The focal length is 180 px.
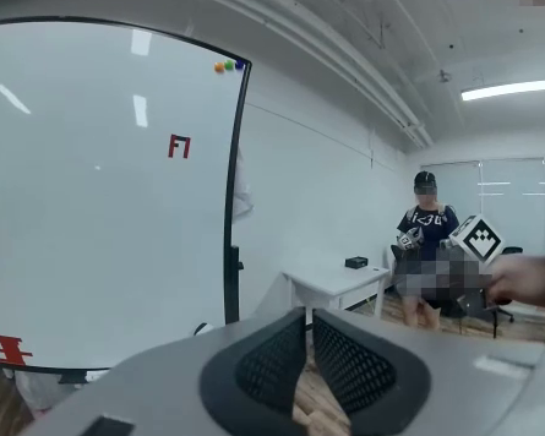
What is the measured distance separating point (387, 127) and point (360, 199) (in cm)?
166.0

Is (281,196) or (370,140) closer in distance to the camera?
(281,196)

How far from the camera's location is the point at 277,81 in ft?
5.221

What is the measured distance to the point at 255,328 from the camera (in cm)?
8.2

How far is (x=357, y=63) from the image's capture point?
135.6 centimetres

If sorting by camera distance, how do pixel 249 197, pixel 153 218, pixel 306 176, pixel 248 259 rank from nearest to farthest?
pixel 153 218 < pixel 249 197 < pixel 248 259 < pixel 306 176

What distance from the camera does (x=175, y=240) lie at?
1.438 ft

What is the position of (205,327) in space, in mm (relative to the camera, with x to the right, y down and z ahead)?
(-183, 283, 439)

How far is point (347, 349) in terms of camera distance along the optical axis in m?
0.073

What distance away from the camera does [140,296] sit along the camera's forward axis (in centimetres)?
39.2

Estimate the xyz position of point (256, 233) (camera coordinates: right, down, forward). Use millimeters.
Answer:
(-133, 127, 1541)

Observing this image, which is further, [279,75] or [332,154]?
[332,154]

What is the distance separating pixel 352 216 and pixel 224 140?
2.036 m

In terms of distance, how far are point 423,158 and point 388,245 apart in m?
1.923

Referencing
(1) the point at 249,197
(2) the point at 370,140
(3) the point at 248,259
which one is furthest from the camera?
(2) the point at 370,140

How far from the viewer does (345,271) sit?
165.0 cm

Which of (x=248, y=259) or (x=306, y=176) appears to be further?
(x=306, y=176)

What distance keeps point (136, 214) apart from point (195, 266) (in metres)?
0.188

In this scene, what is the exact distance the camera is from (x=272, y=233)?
1615 millimetres

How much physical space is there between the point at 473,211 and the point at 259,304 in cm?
355.8

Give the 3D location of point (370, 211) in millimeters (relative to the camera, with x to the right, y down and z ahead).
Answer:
(1384, -97, 2385)

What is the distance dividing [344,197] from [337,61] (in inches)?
58.55

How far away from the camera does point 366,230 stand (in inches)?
92.41
